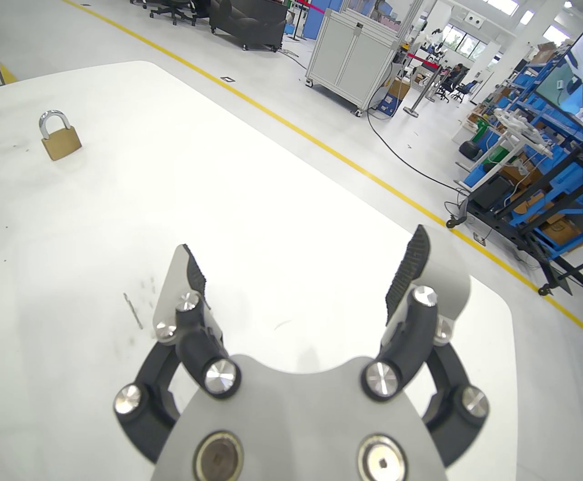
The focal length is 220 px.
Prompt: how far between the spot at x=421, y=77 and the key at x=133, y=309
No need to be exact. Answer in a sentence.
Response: The vector from the spot at x=421, y=77 to the key at x=133, y=309 has a length of 606cm.

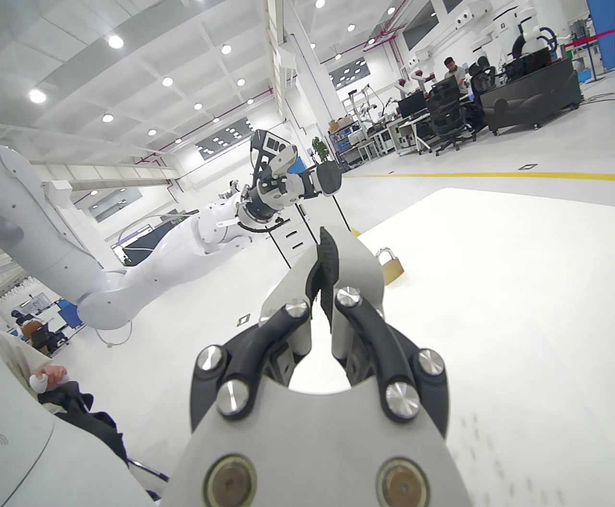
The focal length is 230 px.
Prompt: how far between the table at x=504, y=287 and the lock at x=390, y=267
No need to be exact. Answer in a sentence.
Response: The vector from the table at x=504, y=287 to the lock at x=390, y=267 has a length of 16cm.

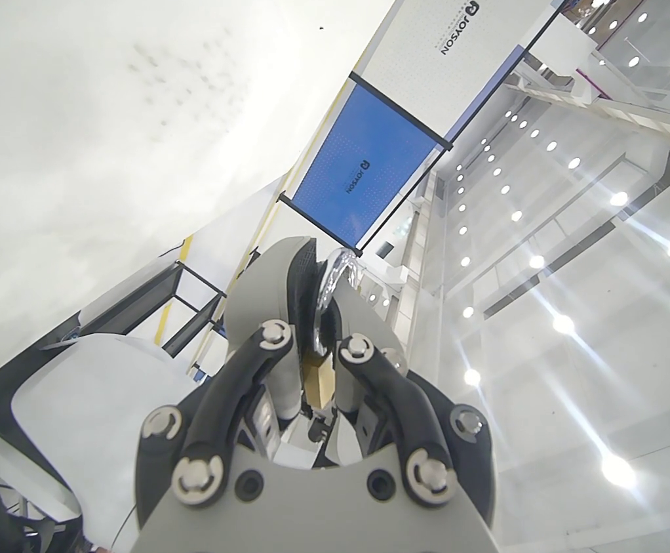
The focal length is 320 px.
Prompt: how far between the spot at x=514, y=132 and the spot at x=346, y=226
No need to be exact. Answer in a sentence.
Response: The vector from the spot at x=514, y=132 to the spot at x=346, y=226 has a length of 934cm.

